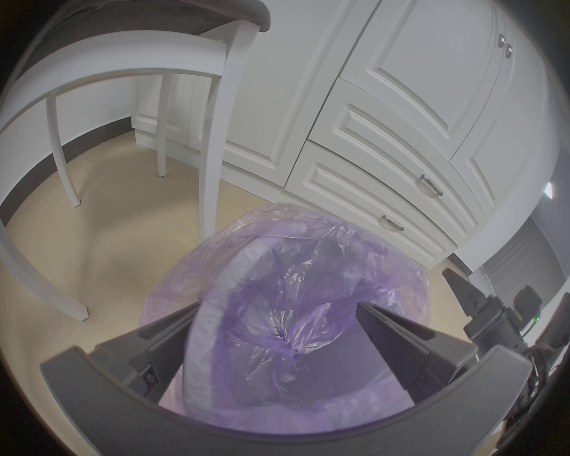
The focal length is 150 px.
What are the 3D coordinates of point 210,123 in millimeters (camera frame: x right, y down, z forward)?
(-91, -129, 154)

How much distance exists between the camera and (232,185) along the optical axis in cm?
55.9

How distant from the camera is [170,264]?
29.5 cm

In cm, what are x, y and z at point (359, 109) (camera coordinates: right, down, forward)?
(18.7, -29.6, 30.1)

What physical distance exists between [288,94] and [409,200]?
477 millimetres

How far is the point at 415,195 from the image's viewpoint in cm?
39.0

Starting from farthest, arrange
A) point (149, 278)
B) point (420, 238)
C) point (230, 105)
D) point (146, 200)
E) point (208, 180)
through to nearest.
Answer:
point (420, 238)
point (146, 200)
point (149, 278)
point (208, 180)
point (230, 105)

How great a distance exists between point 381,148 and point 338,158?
0.409 ft

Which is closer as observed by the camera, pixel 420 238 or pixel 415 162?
pixel 415 162

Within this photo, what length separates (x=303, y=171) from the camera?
0.45 metres

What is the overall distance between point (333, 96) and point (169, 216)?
537 millimetres

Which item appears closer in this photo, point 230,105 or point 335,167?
point 230,105

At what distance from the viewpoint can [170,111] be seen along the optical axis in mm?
391

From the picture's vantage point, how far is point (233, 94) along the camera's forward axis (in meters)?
0.14

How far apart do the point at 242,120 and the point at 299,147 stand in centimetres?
19.0

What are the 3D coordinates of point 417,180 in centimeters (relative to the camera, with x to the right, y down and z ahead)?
(40.0, -14.6, 36.1)

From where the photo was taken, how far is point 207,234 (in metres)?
0.30

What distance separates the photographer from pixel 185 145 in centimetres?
48.7

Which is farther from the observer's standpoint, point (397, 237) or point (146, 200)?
point (397, 237)

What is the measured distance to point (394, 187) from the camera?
400 millimetres

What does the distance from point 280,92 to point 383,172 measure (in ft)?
1.18

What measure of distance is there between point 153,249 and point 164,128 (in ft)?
1.18

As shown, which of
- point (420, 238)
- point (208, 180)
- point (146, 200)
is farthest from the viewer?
point (420, 238)
